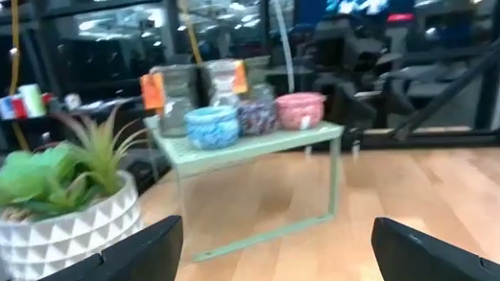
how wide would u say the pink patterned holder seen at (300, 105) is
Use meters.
0.06 m
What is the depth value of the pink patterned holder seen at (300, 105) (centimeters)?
39 cm
